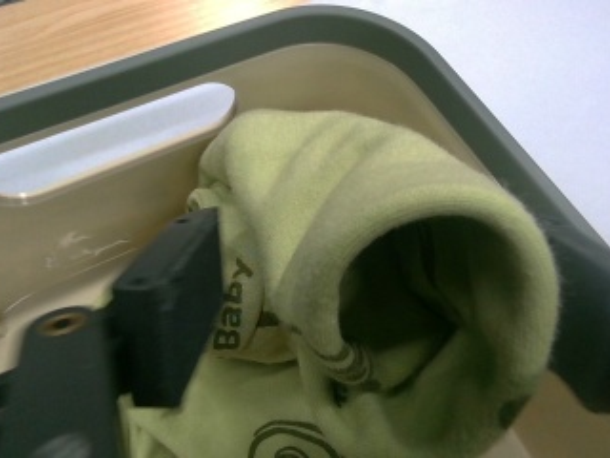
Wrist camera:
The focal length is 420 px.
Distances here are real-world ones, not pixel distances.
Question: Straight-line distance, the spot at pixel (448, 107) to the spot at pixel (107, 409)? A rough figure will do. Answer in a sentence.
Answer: The distance separating the spot at pixel (448, 107) and the spot at pixel (107, 409) is roughly 11 cm.

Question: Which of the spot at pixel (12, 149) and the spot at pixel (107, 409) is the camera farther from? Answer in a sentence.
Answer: For the spot at pixel (12, 149) versus the spot at pixel (107, 409), the deeper object is the spot at pixel (12, 149).

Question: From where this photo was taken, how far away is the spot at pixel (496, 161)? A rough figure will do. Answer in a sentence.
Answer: Seen from the camera, the spot at pixel (496, 161) lies at a depth of 11 cm.

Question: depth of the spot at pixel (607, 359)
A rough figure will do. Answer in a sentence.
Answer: The range from the camera to the spot at pixel (607, 359) is 6 cm.

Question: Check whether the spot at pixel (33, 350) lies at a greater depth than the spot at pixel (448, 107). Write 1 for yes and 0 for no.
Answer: 0

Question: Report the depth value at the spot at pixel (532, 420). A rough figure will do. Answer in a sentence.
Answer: The distance from the camera to the spot at pixel (532, 420) is 14 cm.

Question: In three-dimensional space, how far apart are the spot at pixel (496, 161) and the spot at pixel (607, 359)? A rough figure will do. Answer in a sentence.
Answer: The Euclidean distance from the spot at pixel (496, 161) to the spot at pixel (607, 359) measures 6 cm.

